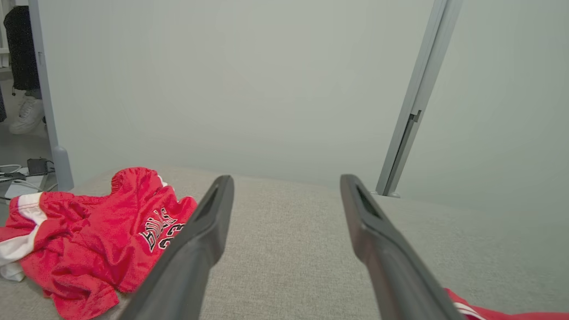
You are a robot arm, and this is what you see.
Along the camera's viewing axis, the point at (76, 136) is 30.6 inches out.
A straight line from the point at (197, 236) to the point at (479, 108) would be 33.8 inches long.
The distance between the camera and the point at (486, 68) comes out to 26.3 inches.
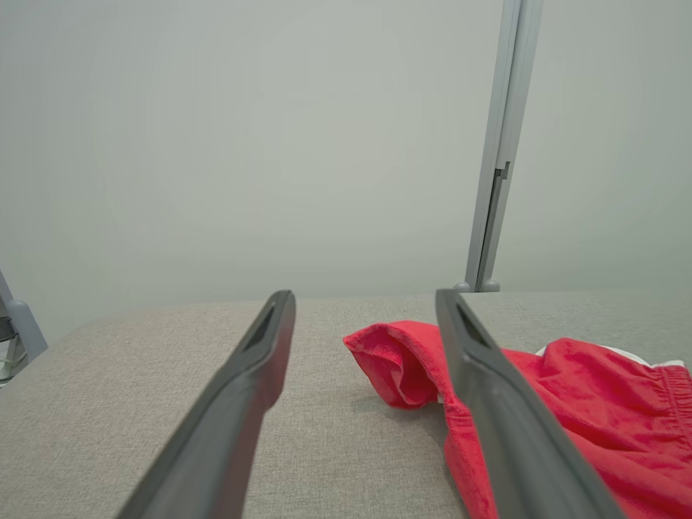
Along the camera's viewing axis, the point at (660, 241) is 28.8 inches out.
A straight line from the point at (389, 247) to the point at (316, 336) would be 15.0 inches long.
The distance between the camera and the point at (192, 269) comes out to 29.0 inches.
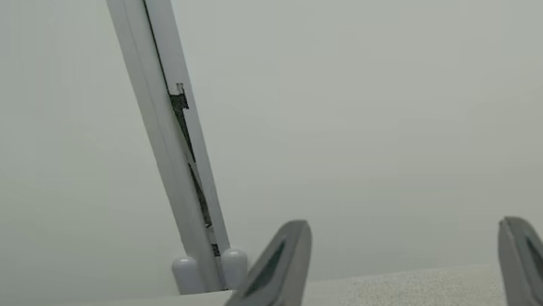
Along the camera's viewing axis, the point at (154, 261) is 29.8 inches out.
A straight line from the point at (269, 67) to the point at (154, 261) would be 13.6 inches long.
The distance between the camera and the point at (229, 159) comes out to 27.1 inches.
